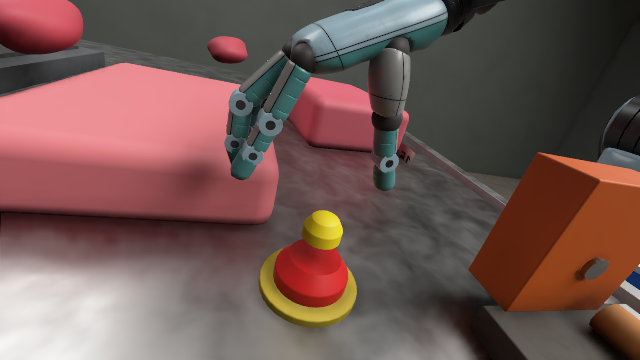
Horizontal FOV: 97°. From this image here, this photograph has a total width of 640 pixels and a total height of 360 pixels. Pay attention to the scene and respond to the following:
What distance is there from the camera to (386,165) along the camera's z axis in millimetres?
265

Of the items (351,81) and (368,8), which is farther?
(351,81)

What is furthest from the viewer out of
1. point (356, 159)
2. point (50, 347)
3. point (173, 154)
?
point (356, 159)

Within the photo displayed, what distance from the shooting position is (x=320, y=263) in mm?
289

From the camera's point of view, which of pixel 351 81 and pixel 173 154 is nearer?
pixel 173 154

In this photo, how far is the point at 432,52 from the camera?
9.916 feet

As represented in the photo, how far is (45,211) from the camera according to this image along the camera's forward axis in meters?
0.302

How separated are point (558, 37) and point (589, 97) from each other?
3.489 ft

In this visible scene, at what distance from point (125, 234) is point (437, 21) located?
369 millimetres

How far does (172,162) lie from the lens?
0.308m

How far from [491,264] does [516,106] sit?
4067 mm

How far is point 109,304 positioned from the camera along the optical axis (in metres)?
0.243

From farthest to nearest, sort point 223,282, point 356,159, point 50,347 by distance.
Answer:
point 356,159 > point 223,282 > point 50,347

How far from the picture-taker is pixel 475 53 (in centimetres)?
312.1

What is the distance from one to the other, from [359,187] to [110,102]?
428mm

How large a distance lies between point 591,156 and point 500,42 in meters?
1.949

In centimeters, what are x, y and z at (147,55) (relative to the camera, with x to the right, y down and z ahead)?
(-84.4, -60.9, 139.3)

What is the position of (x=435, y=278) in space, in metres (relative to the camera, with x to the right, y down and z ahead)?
(0.151, 0.128, 0.371)

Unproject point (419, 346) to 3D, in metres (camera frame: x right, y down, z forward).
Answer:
(0.096, 0.161, 0.275)

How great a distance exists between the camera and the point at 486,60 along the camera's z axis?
10.447 ft

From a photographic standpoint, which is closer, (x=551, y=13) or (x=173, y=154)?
(x=173, y=154)

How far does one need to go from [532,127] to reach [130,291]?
464.3 cm

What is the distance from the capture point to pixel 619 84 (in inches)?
134.04
